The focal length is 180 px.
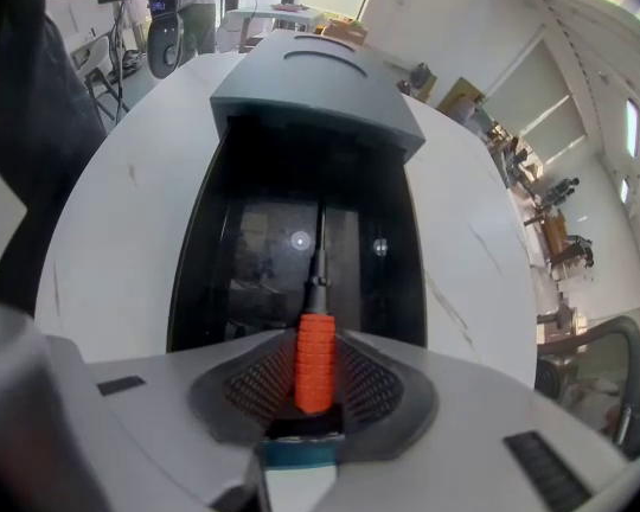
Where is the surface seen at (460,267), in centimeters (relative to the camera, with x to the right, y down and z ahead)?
(16.1, 1.5, 17.3)

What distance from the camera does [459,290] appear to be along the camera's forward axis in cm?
16.6

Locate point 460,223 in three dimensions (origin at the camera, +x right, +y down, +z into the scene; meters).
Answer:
(0.182, -0.039, 0.192)

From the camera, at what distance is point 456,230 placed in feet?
0.614

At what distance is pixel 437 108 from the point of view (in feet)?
7.235

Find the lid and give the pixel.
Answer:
[317, 97]

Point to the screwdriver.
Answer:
[317,358]

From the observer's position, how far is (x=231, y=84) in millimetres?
97

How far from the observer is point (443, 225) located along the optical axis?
185 millimetres

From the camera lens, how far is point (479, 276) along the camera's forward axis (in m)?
0.176

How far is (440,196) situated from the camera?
19.8 cm

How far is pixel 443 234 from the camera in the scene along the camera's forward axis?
181mm
